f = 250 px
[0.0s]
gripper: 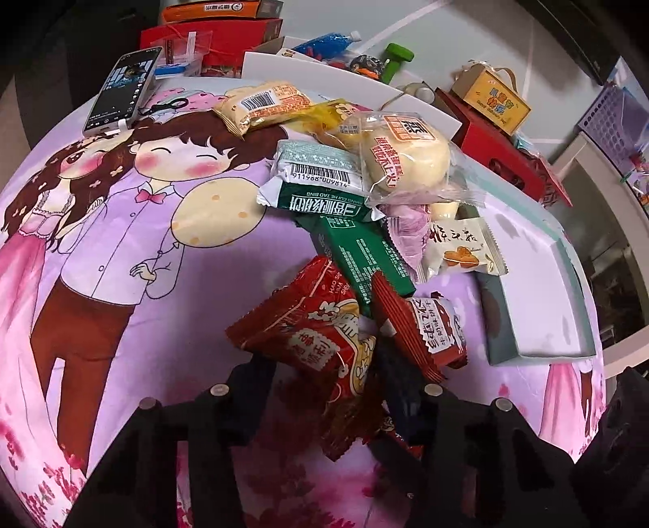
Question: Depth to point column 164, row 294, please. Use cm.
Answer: Roughly 12.1 centimeters from the viewpoint.

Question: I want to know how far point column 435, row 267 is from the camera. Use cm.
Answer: About 17.6 centimeters.

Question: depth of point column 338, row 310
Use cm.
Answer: Roughly 10.8 centimeters from the viewpoint.

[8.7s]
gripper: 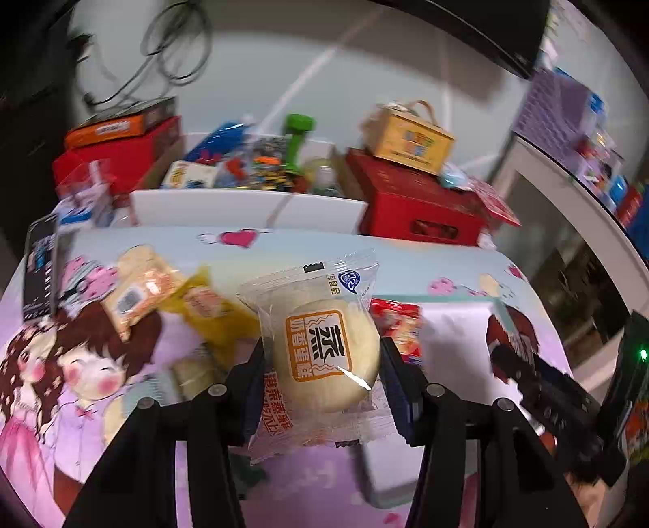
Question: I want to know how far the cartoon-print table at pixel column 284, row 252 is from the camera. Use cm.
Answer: 34.5 centimeters or so.

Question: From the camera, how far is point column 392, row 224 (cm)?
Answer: 48.6 centimeters.

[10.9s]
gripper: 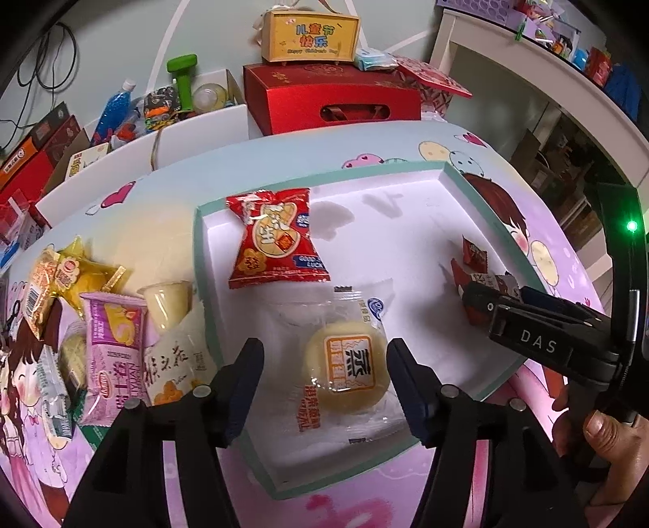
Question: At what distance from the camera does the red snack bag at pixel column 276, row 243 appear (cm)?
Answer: 17.4 centimeters from the camera.

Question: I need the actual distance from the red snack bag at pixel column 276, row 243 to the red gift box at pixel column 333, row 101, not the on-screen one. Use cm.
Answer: Around 34.4 centimeters, point to point.

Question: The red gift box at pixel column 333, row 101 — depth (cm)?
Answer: About 35.7 centimeters.

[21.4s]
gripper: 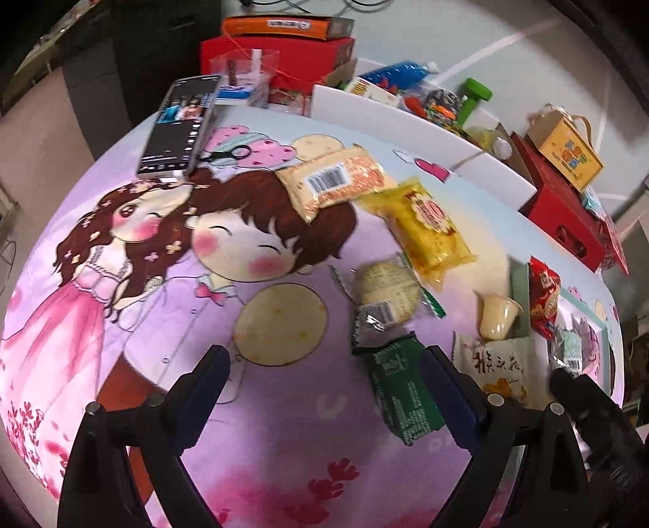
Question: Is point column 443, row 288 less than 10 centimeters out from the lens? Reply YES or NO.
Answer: NO

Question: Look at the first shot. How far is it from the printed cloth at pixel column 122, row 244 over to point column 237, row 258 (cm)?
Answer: My estimate is 8.4 centimeters.

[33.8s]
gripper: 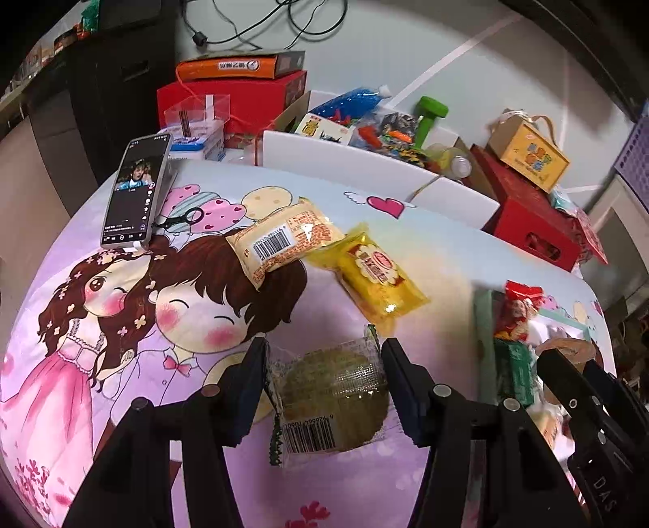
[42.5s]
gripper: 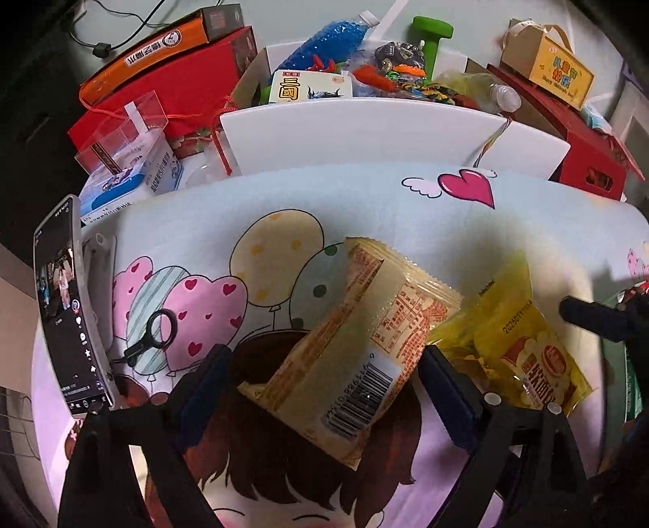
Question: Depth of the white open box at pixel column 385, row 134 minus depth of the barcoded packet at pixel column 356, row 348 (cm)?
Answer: About 10.1 centimeters further away.

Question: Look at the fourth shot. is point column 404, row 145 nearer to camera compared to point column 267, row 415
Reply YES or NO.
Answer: NO

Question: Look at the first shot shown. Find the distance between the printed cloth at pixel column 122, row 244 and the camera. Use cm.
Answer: 12.4 centimeters, roughly.

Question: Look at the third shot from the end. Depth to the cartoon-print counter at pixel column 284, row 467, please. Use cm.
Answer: 13.2 centimeters or so.

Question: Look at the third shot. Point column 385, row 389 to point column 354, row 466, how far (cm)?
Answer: Looks like 6.3 centimeters.

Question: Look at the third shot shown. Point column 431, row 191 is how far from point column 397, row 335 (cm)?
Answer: Somewhere around 18.8 centimeters.

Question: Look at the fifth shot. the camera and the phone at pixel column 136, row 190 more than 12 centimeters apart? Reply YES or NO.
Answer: YES

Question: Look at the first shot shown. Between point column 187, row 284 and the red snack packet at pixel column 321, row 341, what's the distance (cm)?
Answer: Best guess: 8.7 centimeters.

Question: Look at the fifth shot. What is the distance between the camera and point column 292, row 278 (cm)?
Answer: I'd say 23.7 centimeters.

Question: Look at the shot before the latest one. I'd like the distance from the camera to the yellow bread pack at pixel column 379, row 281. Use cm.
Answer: 20.1 centimeters from the camera.

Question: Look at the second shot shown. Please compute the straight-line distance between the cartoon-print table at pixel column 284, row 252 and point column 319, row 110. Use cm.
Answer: It comes to 44.2 centimeters.

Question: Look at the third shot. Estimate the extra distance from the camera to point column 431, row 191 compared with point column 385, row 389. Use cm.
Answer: Around 14.6 centimeters deeper.

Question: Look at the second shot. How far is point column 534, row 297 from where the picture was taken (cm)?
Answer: Around 42.4 centimeters.

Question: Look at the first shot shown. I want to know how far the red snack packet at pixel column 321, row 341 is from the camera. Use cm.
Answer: 9.3 centimeters.

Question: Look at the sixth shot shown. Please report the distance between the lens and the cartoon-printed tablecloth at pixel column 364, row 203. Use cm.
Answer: Maybe 16.2 centimeters.

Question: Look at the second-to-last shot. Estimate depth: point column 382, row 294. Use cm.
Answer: Estimated at 20.2 centimeters.

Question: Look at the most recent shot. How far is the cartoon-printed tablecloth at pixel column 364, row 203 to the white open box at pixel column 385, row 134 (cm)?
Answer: It comes to 8.7 centimeters.

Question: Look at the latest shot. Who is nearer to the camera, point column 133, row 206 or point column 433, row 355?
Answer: That's point column 433, row 355.

